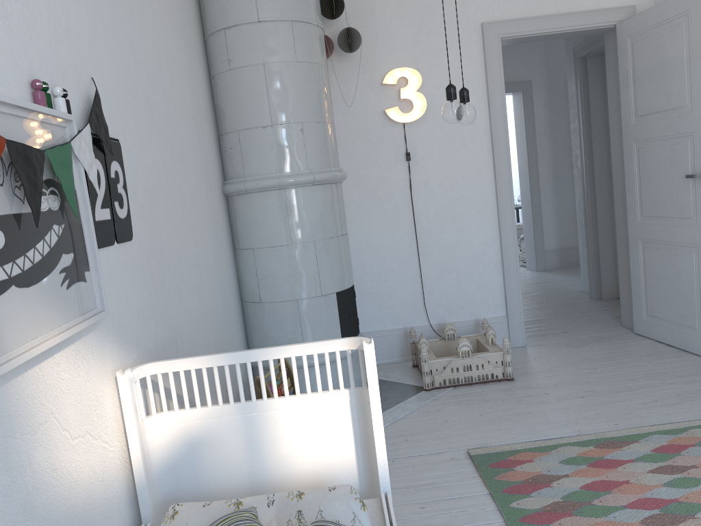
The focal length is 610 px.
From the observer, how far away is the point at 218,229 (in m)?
3.25

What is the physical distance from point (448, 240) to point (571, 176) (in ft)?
12.1

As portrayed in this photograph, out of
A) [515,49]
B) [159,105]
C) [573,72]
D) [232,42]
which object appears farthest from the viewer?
[515,49]

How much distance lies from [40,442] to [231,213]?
2.49 m

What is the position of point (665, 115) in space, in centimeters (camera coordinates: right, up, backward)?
(187, 90, -360)

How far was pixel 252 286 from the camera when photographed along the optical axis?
353 centimetres

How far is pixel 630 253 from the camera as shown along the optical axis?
4.12m

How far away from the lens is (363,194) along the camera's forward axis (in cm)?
407

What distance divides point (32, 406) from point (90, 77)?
3.10 feet

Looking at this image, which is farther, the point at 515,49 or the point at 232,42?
the point at 515,49

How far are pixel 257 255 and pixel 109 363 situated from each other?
6.31ft

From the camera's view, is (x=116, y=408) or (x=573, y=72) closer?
(x=116, y=408)

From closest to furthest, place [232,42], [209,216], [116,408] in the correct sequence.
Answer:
[116,408] → [209,216] → [232,42]

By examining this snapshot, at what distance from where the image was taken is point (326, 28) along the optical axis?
3926mm

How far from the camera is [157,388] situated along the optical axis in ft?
6.33

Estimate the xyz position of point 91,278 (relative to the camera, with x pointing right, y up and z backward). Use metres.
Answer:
(-0.62, -0.03, -1.46)

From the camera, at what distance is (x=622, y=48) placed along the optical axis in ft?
12.8

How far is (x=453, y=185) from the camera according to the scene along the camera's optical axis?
408cm

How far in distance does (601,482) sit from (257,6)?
2814 mm

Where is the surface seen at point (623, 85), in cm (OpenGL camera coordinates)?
(177, 118, -394)

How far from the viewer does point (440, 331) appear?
4.19 meters

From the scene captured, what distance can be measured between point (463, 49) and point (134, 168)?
106 inches

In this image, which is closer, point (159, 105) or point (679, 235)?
point (159, 105)
